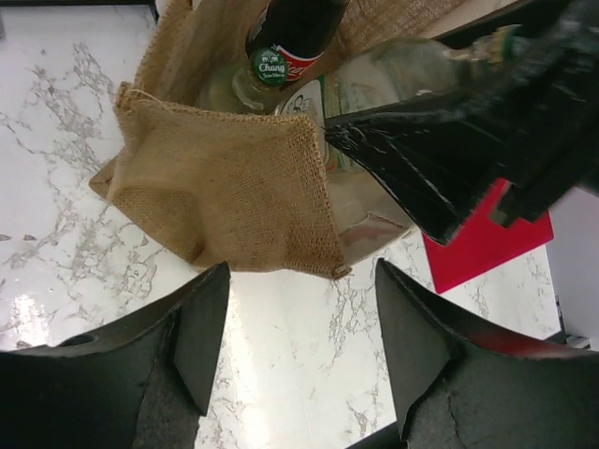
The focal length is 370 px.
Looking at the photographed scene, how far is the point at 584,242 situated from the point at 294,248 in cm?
69.4

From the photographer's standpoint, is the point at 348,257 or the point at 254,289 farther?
the point at 254,289

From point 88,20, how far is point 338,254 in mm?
358

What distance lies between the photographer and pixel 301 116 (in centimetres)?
14.5

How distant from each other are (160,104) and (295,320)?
1.090ft

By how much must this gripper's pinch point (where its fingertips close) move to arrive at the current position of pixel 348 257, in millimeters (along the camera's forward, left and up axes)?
(17, -21, 4)

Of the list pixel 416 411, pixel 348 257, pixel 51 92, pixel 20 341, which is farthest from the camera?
pixel 51 92

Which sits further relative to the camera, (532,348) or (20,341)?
(20,341)

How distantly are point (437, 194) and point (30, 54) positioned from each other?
374mm

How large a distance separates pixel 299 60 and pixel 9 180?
0.870 feet

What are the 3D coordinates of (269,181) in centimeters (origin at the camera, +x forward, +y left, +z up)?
(17.5, 1.7, 2.1)

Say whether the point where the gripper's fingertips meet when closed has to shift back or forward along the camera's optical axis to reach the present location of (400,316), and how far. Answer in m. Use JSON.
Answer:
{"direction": "back", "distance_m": 0.041}

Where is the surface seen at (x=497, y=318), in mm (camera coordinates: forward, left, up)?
(577, -305, -147)

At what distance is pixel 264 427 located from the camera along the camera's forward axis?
39.2 centimetres

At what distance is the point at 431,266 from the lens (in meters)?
0.519

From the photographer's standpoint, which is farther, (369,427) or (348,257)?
(369,427)

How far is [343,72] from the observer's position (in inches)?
7.05

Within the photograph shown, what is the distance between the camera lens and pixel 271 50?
0.244 m

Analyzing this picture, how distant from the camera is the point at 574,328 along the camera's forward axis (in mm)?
698

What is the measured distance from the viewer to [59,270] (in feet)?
1.053

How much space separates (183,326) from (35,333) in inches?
11.90

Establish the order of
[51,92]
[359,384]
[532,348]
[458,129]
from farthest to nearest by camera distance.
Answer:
[359,384], [51,92], [458,129], [532,348]

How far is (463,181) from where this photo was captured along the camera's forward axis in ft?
0.468

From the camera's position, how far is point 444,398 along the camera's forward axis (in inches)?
2.95

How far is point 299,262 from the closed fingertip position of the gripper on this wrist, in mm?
31

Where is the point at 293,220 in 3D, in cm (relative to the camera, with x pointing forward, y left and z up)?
(17.5, 0.6, 0.3)

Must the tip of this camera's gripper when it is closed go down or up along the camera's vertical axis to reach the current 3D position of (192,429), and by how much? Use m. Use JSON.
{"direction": "down", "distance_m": 0.037}
